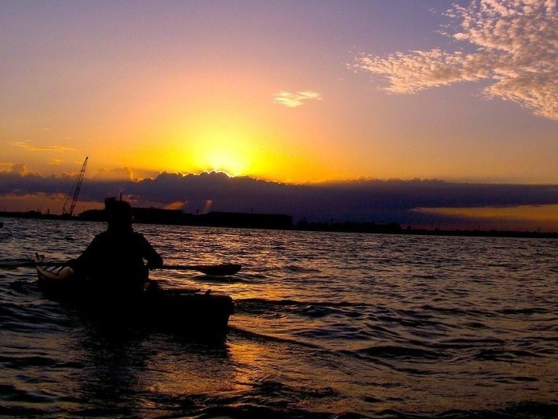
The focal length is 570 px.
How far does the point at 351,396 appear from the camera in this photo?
7.58 meters

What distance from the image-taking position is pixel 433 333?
12.8 meters

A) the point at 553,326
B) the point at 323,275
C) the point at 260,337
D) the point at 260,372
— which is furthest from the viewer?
the point at 323,275

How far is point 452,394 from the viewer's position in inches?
308

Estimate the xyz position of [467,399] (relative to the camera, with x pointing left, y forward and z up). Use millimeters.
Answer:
(-2530, 7575, -2546)

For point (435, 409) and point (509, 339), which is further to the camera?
point (509, 339)

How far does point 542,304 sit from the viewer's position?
1845 centimetres

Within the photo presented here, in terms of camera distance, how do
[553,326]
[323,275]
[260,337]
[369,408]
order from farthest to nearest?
[323,275], [553,326], [260,337], [369,408]

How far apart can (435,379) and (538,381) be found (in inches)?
62.4

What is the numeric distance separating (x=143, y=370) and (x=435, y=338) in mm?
6598

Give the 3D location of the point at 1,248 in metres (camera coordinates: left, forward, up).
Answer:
(16.91, 35.85, -2.41)

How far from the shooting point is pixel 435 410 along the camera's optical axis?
7036mm

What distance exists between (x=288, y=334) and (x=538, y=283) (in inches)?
757

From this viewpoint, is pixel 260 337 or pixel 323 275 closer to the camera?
pixel 260 337

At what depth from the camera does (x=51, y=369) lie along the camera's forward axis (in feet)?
26.7

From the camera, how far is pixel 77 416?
622 centimetres

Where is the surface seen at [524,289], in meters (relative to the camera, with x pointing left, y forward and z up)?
(-10.27, 23.47, -3.34)

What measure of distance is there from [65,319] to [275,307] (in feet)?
18.7

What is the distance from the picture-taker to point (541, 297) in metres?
20.6

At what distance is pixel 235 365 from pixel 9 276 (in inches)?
559

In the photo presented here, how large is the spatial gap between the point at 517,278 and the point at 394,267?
8.02m

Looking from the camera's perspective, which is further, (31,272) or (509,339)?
(31,272)

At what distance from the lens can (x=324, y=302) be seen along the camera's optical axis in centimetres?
1734
